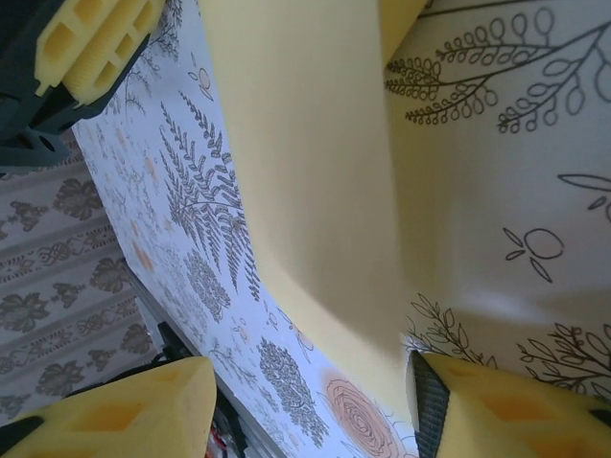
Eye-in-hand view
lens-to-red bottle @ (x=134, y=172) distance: no red bottle in view
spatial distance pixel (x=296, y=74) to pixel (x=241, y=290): 12.7 cm
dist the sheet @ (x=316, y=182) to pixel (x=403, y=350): 5.2 cm
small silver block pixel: no small silver block visible
